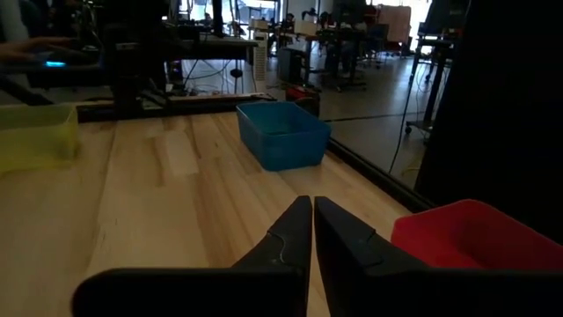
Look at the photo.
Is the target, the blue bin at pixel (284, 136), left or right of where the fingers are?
The answer is left.
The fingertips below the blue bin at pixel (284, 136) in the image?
Yes.
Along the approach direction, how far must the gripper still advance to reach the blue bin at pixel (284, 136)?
That'd be 33.4 centimeters.
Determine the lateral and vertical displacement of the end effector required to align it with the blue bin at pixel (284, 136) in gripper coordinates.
The gripper should go 1.0 centimeters to the left and 6.6 centimeters down.
